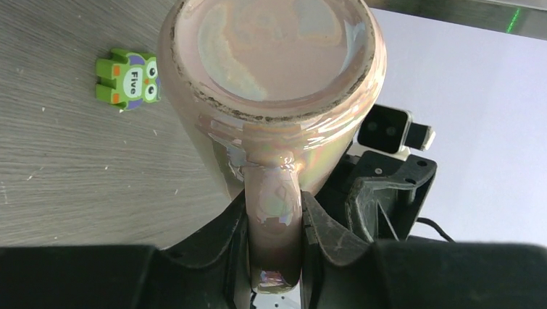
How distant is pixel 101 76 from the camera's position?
27.9cm

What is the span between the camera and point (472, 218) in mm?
736

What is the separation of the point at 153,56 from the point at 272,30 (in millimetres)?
250

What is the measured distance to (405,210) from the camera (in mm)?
228

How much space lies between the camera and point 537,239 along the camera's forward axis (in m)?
0.70

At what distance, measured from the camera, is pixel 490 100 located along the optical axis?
0.75m

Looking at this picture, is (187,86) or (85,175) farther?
(85,175)

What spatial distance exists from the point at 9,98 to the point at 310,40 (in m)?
0.23

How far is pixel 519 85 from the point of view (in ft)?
2.42

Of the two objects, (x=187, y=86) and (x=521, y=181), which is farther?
(x=521, y=181)

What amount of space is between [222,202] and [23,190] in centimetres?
44.6

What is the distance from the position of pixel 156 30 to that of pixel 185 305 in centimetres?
34.2

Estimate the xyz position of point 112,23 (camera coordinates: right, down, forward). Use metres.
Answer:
(-0.143, -0.117, 0.280)

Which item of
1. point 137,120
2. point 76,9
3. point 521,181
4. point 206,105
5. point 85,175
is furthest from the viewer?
point 521,181

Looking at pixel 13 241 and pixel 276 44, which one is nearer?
pixel 276 44

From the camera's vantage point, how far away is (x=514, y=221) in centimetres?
71.7

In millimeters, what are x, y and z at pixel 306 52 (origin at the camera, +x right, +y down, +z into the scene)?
(11, -35, 106)

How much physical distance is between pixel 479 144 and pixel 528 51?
0.25 meters

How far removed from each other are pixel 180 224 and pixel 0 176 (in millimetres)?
315

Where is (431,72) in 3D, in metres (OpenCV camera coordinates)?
(0.400, -0.207, 0.782)

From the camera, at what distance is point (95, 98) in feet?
0.94

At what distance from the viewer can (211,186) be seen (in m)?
0.60

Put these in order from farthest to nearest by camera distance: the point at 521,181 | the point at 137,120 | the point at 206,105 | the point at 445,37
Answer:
the point at 445,37, the point at 521,181, the point at 137,120, the point at 206,105
